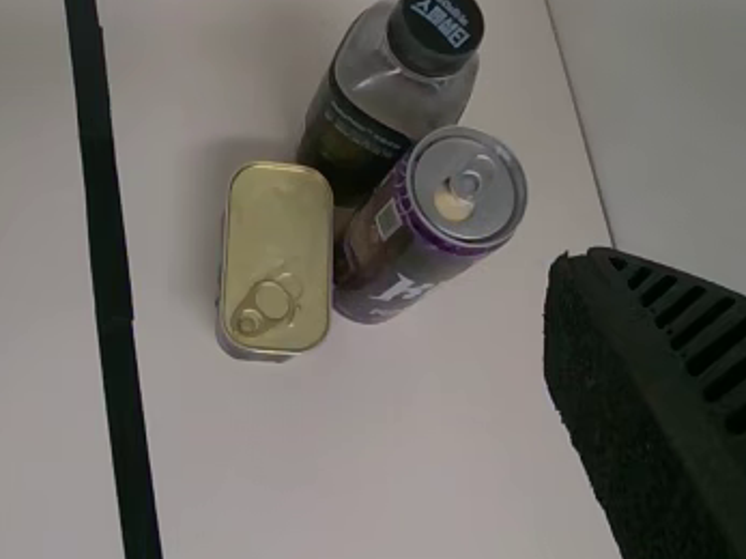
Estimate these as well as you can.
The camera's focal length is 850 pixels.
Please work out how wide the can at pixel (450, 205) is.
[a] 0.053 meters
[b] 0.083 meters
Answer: [a] 0.053 meters
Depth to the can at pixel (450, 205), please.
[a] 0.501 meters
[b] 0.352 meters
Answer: [b] 0.352 meters
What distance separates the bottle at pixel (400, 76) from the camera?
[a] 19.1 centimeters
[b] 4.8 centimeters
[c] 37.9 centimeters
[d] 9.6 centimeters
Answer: [c] 37.9 centimeters
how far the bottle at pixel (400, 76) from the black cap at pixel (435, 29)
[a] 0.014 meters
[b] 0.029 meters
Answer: [b] 0.029 meters
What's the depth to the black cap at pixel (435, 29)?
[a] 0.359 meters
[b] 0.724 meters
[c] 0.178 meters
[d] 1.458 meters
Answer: [a] 0.359 meters
